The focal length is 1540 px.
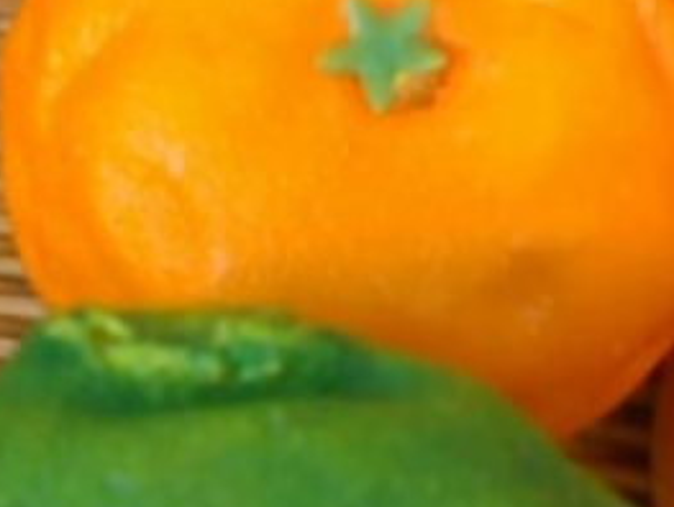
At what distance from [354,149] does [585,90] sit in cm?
2.1

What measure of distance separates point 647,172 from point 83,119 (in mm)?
50

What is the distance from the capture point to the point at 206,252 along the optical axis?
0.136 metres

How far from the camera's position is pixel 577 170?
0.451 feet

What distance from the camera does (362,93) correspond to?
0.137m

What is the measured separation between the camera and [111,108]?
13.8 centimetres

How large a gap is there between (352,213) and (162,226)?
1.7 centimetres

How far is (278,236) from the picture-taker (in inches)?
5.31

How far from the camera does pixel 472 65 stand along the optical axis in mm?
138

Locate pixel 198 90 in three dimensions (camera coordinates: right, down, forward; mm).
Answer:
(-12, -14, 136)

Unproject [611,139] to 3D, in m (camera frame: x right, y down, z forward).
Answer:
(0.024, -0.010, 0.139)

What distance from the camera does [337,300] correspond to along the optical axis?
0.444 feet

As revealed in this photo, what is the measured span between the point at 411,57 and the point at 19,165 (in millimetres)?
40

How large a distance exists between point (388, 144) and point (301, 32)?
0.013 m

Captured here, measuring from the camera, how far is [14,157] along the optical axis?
0.490 ft

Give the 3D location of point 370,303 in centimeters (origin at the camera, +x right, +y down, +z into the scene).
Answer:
(0.3, 0.4, 13.6)

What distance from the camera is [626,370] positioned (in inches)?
5.90
